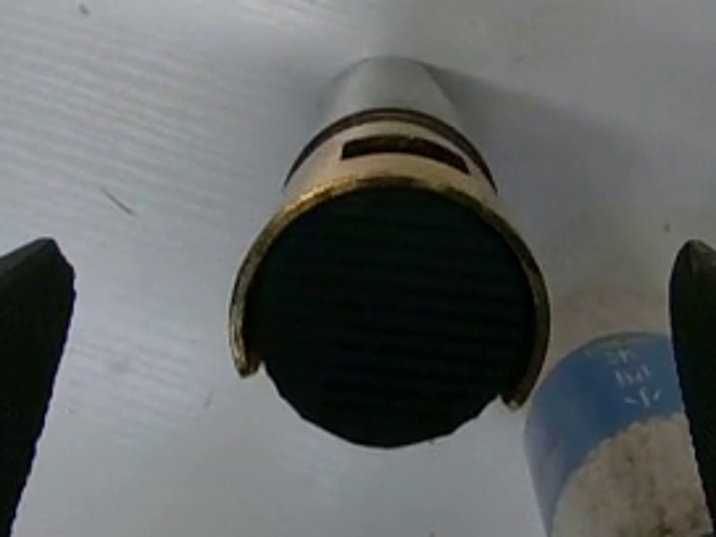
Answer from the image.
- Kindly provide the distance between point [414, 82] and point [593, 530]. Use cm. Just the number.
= 11.3
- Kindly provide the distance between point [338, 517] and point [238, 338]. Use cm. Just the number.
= 21.4
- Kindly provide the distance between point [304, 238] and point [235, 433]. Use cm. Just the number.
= 20.9
